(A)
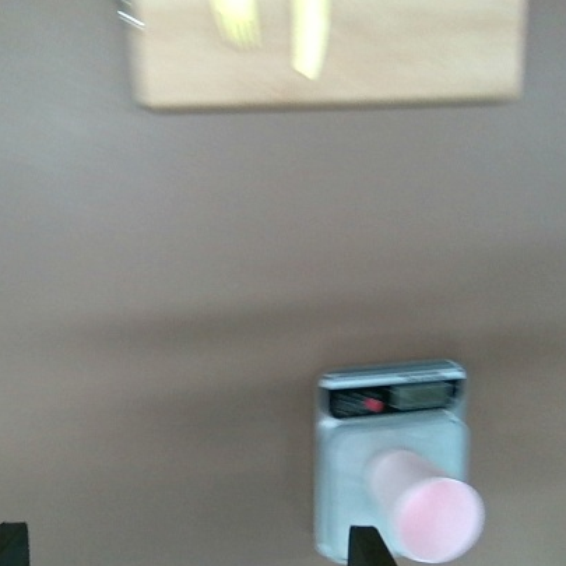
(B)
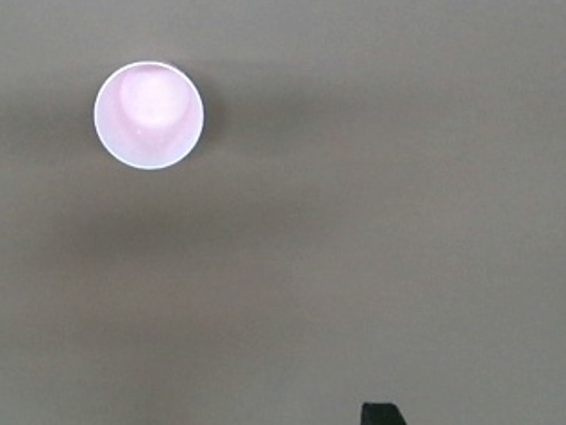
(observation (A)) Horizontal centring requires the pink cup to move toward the left.
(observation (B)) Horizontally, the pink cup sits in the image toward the left.
